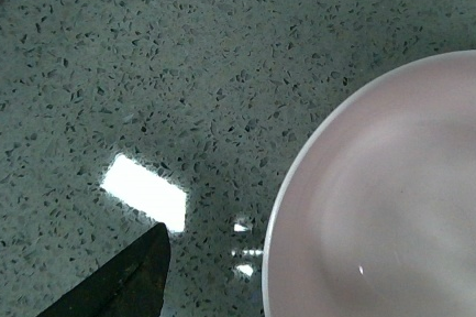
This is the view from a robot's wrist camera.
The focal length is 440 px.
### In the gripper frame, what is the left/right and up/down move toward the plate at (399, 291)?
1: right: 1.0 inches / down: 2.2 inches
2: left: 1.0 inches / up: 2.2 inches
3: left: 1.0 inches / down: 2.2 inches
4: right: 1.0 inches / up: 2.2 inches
1

